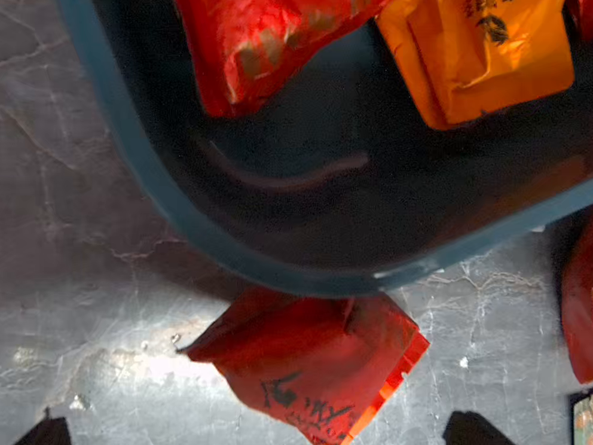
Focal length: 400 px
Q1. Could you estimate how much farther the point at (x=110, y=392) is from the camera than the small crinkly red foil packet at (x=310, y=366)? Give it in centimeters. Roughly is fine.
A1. roughly 4 cm

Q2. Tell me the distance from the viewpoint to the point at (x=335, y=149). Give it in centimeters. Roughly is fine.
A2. roughly 14 cm

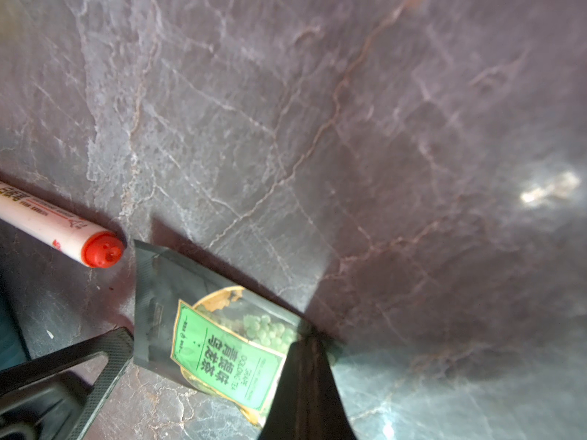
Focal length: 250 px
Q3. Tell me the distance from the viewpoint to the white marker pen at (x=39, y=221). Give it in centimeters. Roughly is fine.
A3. roughly 12 cm

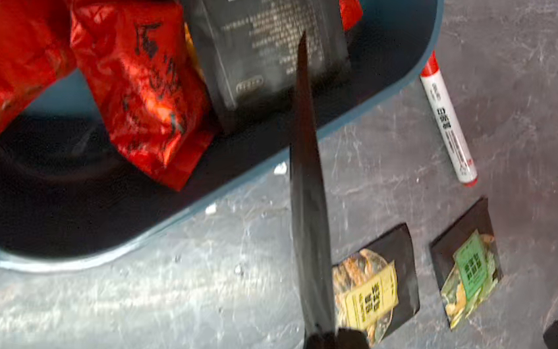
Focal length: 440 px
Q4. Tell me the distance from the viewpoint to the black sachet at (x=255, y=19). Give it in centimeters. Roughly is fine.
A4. roughly 21 cm

